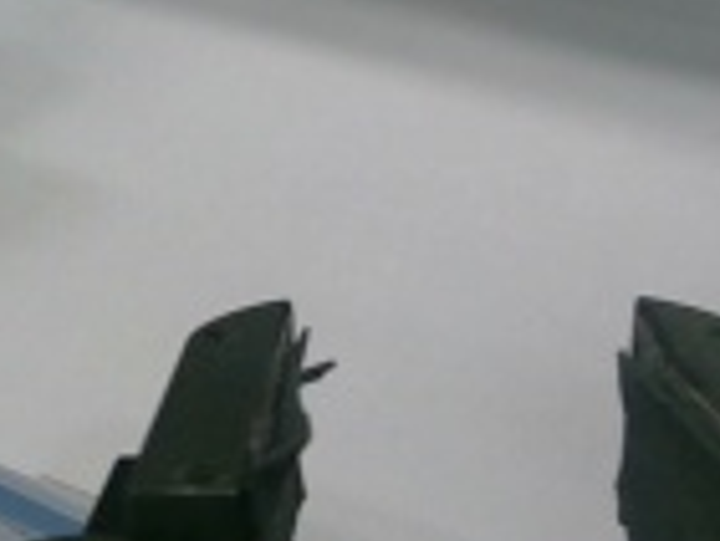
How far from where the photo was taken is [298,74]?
0.317 meters

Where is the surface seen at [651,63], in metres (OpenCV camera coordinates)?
(0.069, -0.049, 0.264)

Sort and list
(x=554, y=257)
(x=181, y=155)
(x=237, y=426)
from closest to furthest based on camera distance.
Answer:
1. (x=237, y=426)
2. (x=554, y=257)
3. (x=181, y=155)

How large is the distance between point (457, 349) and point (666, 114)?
0.074m

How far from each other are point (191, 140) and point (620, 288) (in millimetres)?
141

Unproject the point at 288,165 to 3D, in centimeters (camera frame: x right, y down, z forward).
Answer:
(-1.9, -2.7, 29.4)

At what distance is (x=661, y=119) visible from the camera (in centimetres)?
25.2

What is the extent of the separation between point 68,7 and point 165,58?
6.7cm

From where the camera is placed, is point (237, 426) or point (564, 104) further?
point (564, 104)

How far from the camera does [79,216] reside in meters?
0.315

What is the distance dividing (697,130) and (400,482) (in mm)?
102

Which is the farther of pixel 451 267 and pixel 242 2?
pixel 242 2

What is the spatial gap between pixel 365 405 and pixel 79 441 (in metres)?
0.072

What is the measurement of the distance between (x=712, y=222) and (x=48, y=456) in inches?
6.21

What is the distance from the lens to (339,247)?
0.875ft

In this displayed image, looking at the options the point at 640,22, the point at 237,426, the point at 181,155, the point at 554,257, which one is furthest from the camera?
the point at 181,155

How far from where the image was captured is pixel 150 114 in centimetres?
33.3

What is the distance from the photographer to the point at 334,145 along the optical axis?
29.1 centimetres

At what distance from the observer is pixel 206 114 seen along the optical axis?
12.68 inches

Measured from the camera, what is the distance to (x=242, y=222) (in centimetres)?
28.5

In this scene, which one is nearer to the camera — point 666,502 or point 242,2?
point 666,502

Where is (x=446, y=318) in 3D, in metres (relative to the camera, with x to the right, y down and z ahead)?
(0.019, 0.011, 0.239)

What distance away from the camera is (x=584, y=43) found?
0.910ft
